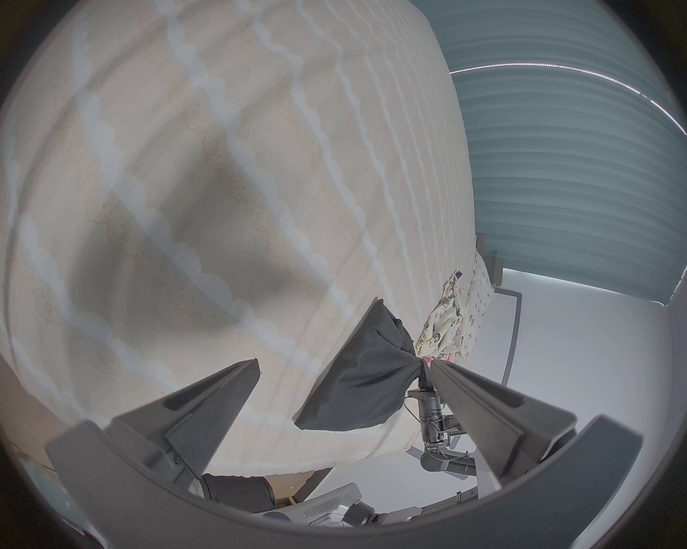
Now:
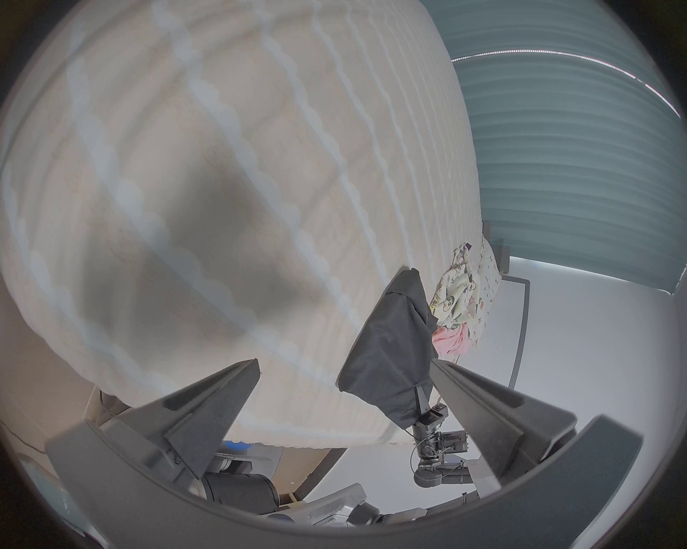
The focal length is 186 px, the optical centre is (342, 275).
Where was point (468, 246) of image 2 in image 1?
[459, 274]
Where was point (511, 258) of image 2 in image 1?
[504, 270]
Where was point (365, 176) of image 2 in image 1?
[353, 277]
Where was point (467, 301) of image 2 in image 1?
[454, 334]
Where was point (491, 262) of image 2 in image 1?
[483, 278]
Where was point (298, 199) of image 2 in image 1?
[293, 329]
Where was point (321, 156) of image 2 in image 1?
[311, 282]
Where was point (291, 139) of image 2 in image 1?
[281, 282]
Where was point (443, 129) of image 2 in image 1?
[440, 169]
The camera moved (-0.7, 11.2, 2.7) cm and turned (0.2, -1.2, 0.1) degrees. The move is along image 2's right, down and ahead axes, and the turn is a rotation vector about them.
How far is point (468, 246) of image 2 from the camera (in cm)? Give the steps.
Same point in image 1: (459, 274)
Lens distortion: too large to triangulate
Estimated depth ≈ 65.3 cm
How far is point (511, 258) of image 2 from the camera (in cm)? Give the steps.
Same point in image 1: (504, 270)
Lens distortion: too large to triangulate
Estimated depth ≈ 139.4 cm
